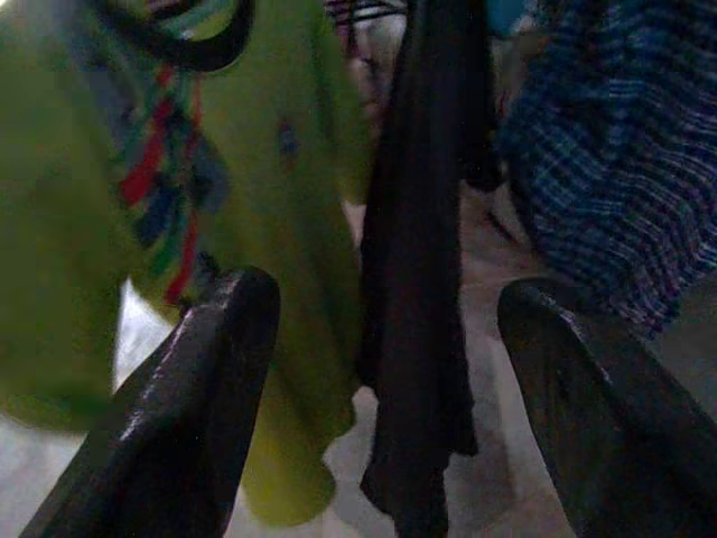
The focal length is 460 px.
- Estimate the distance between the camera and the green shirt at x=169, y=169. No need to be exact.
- Approx. 11 in.
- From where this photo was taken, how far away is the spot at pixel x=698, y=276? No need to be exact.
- Approx. 18 in.
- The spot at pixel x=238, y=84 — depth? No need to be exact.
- Approx. 12 in.
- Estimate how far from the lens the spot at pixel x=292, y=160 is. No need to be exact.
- Approx. 15 in.
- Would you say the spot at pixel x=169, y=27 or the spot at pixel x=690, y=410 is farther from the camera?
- The spot at pixel x=169, y=27.
